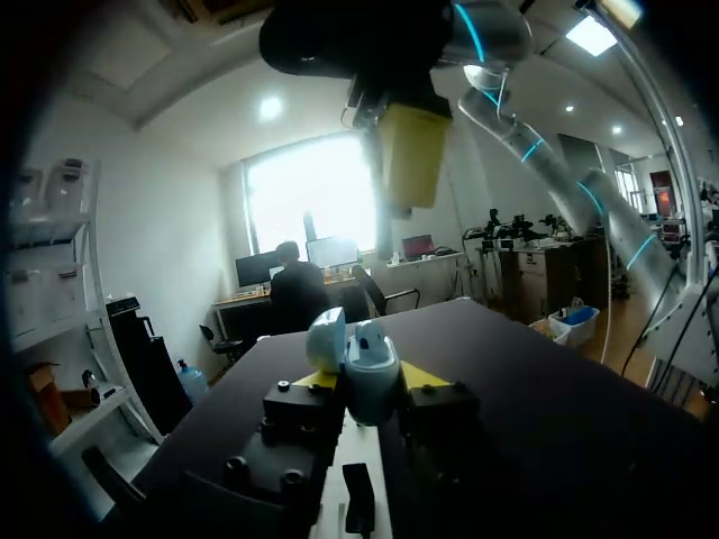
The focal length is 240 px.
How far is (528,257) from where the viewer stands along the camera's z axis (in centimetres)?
156.8

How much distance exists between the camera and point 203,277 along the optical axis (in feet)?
7.02

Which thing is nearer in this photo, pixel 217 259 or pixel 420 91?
pixel 420 91

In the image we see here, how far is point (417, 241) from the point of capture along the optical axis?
2.65 metres

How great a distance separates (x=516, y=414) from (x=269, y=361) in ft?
1.71

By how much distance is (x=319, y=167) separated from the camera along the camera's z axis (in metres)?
2.72

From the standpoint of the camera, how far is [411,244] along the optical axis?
2.65 metres

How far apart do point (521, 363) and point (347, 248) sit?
2378 mm

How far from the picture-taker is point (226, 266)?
2.61 metres

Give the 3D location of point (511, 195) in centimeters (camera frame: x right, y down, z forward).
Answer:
(198.9, -111.1, 276.8)

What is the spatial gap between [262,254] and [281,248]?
95.1 centimetres

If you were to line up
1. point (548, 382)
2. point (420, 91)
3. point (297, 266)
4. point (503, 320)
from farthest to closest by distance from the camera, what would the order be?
1. point (297, 266)
2. point (503, 320)
3. point (548, 382)
4. point (420, 91)

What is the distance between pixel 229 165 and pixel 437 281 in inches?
126.26

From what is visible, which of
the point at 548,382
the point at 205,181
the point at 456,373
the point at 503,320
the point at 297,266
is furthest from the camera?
the point at 205,181

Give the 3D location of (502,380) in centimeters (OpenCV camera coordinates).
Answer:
(18.9, 15.0, 27.5)

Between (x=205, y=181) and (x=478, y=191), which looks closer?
(x=205, y=181)

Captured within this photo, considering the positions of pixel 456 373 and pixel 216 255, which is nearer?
pixel 456 373

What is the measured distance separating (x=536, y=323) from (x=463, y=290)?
4.805 feet

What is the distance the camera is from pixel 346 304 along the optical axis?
7.339 ft

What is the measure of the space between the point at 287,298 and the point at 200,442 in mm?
1519

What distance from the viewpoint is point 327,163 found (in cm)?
271.5

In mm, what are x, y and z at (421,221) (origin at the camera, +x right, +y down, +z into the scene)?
(654, -674, 2904)

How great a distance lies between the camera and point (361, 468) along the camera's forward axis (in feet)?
0.48
